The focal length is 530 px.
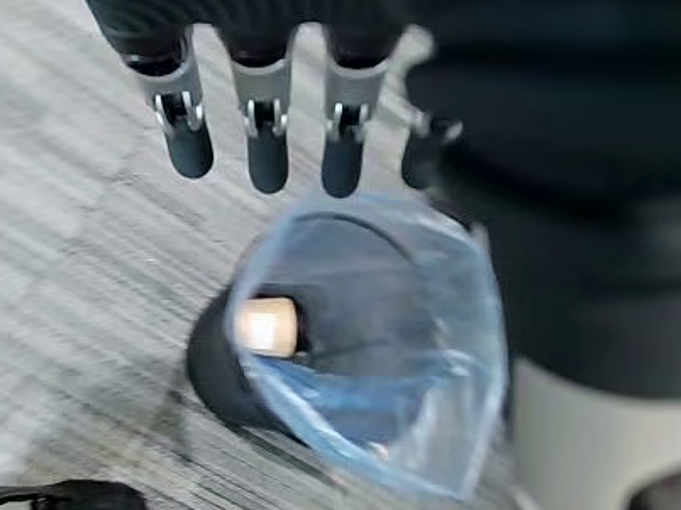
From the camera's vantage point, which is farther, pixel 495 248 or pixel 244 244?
pixel 244 244

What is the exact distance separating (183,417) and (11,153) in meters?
0.36

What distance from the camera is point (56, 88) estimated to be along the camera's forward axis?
2.095 ft

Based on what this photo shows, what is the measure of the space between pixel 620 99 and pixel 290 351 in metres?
0.58

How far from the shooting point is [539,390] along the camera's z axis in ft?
0.23

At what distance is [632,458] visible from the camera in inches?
2.59

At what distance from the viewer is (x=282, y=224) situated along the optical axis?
0.50m

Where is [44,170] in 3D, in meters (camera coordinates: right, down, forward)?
(-0.337, -0.096, 0.613)

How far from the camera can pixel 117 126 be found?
2.147 ft

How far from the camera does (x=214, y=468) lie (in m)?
0.61

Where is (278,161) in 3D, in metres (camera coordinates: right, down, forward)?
(-0.021, -0.031, 0.180)

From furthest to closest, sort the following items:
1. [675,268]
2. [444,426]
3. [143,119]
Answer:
[143,119], [444,426], [675,268]

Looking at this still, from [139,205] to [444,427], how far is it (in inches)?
17.07

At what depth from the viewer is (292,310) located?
61.0 centimetres

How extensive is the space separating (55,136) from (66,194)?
71 millimetres

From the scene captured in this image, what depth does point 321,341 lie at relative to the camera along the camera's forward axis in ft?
2.07

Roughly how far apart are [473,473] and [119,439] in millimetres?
383

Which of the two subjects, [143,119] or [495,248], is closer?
[495,248]

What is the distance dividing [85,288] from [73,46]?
29.8 centimetres

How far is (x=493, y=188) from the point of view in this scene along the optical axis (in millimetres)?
65

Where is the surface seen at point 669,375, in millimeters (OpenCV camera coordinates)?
(38, 14, 61)

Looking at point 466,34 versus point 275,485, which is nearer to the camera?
point 466,34

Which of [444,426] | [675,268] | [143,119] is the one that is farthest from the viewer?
[143,119]
